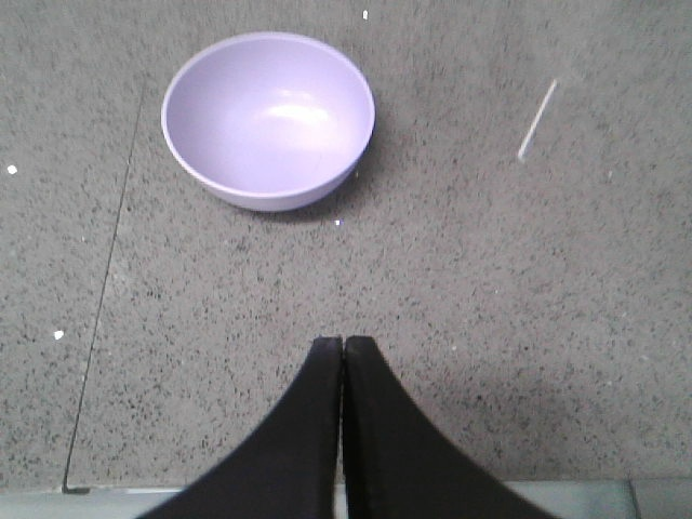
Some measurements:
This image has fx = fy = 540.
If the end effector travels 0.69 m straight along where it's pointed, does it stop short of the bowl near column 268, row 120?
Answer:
no
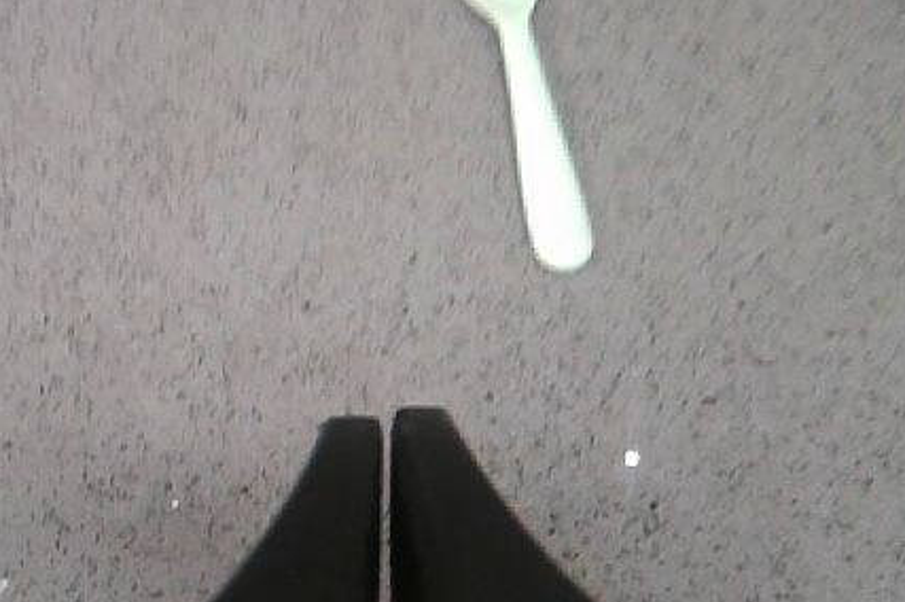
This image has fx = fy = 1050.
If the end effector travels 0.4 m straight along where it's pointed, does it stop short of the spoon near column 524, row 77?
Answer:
no
